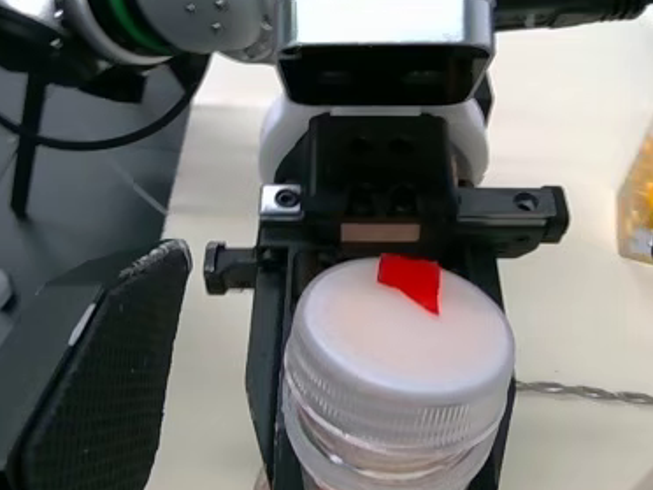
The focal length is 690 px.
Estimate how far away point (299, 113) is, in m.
0.178
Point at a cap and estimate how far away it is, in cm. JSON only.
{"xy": [395, 387], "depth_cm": 9.9}
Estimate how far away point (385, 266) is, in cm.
11.5
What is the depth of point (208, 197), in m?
0.390
